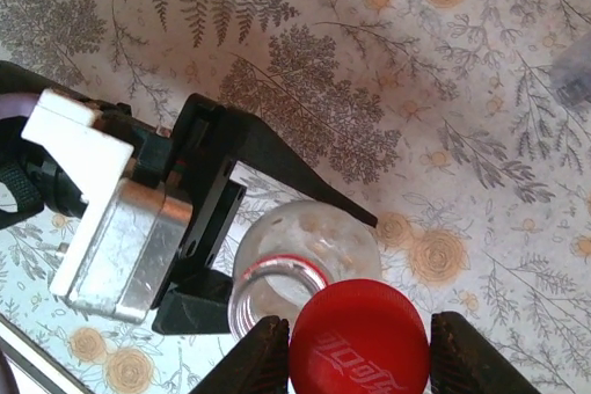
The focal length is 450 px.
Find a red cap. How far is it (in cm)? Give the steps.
Position in the image: (358, 354)
Edge pixels: (290, 355), (429, 355)
Size in pixels = 429 − 290 = 139 px
True size ≈ 2.9 cm
Distance = focal length × true size ÷ size in pixels = 450 × 2.9 ÷ 139 = 9.4 cm
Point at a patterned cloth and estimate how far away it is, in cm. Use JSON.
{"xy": [392, 31], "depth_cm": 36.6}
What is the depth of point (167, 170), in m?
0.165
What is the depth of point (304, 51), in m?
0.367
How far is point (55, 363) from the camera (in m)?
0.363
